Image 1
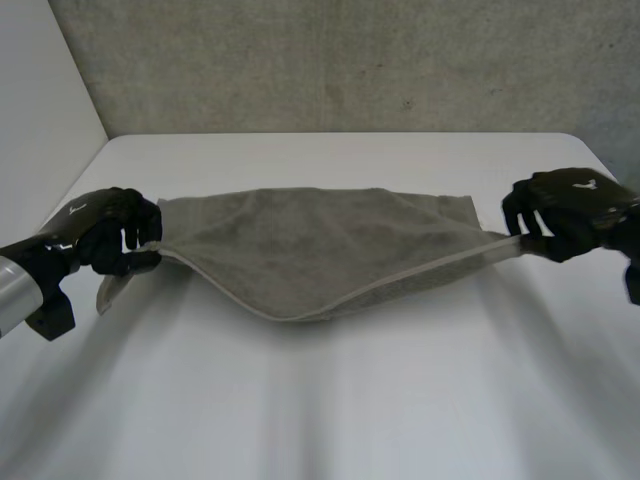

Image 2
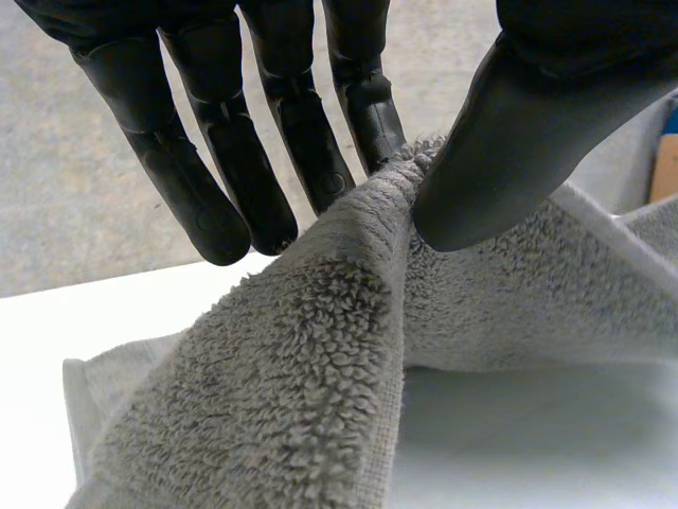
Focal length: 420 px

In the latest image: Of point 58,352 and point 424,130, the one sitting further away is point 424,130.
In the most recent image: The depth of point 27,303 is 0.55m.
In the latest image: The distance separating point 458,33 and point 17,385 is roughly 0.90m.
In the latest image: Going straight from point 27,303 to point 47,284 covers 0.05m.
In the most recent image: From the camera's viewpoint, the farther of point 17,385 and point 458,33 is point 458,33.
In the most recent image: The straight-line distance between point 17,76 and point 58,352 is 0.37m.
